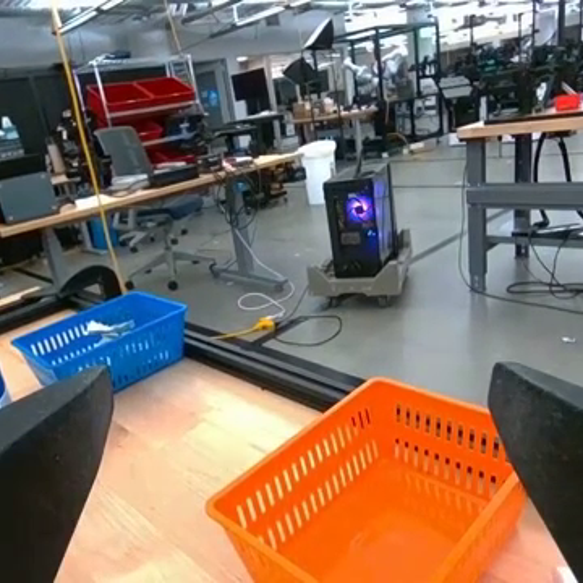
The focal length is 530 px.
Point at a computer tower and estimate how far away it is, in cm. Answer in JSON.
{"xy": [360, 195], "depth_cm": 237.6}
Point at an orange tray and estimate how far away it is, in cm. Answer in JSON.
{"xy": [381, 501], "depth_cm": 32.0}
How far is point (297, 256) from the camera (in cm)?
345.3
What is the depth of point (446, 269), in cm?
276.2
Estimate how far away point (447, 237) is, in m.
3.186
